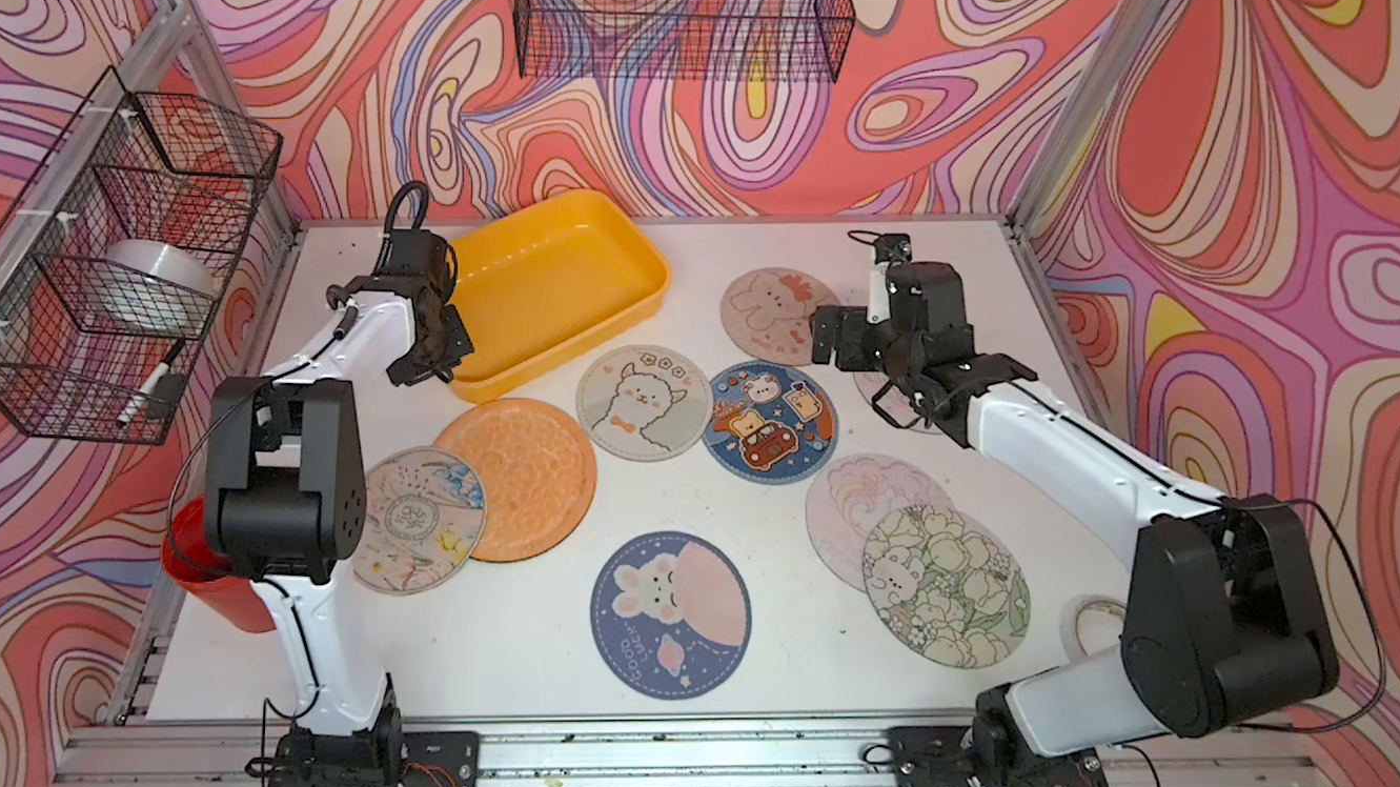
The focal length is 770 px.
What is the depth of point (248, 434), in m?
0.522
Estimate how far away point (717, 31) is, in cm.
103.2
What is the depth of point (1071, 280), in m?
1.152
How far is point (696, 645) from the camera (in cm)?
82.9
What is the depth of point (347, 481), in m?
0.538
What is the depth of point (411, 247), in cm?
80.9
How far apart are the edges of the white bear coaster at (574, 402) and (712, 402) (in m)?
0.182
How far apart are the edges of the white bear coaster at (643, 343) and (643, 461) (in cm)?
16.8
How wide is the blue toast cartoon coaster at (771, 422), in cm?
17.9
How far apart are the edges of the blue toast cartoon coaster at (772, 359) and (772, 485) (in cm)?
17.5
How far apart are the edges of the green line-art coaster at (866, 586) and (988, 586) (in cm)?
13.9
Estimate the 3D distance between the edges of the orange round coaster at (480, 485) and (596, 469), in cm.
14.2
